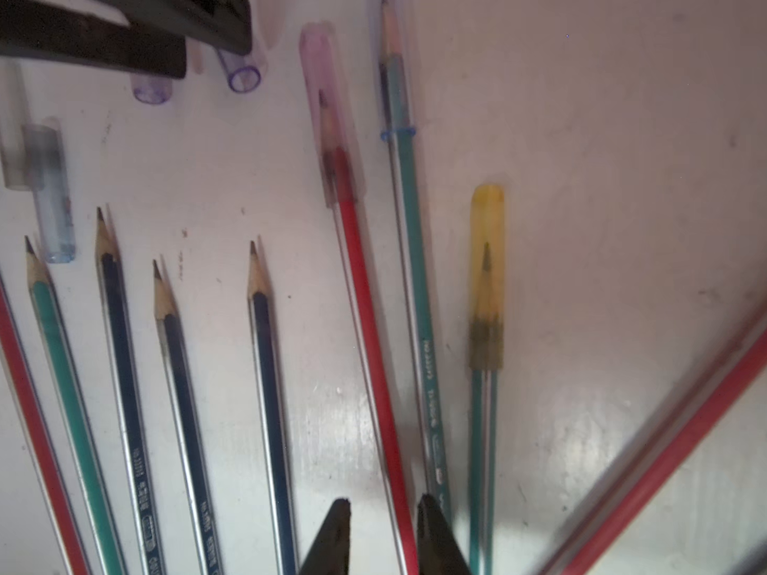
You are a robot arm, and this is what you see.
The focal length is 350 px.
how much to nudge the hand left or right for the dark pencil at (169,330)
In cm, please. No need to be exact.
8 cm to the left or so.
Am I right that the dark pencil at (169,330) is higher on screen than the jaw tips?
Yes.
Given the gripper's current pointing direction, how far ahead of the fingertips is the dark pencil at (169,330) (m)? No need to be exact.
Approx. 0.05 m.
